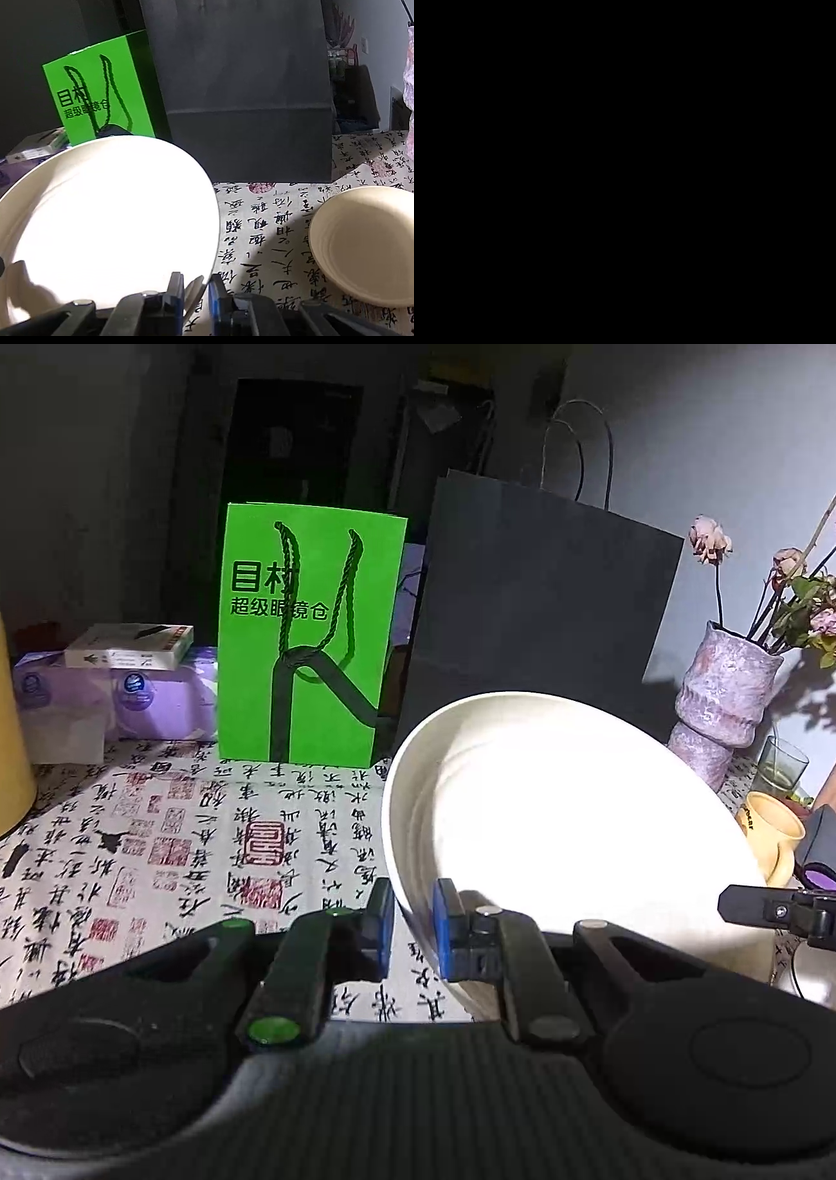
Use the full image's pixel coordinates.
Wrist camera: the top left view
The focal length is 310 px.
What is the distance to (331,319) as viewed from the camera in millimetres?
74

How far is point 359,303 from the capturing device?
284 millimetres

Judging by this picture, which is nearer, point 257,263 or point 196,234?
point 196,234

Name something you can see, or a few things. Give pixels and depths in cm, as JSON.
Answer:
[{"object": "large white plate", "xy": [110, 223], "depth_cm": 20.4}, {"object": "cream bowl", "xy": [384, 243], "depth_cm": 34.4}]

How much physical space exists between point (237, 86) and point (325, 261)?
0.271 metres

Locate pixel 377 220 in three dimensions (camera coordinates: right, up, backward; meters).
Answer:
(0.235, -0.066, -0.377)

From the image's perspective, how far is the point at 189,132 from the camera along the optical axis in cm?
51.2

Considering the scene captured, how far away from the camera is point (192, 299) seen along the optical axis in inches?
5.15

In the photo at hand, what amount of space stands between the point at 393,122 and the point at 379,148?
1031 millimetres

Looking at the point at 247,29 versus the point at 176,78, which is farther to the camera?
the point at 176,78

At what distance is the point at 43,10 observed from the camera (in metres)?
2.315

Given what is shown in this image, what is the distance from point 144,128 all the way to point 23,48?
276.6 cm

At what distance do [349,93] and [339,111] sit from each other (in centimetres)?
13.8

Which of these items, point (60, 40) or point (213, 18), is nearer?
point (213, 18)

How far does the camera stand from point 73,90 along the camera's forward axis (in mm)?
502

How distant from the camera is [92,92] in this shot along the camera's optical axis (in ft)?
1.643

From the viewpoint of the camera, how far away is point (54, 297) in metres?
0.175

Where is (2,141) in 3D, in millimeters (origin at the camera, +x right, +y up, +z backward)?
(-2182, 356, -2831)
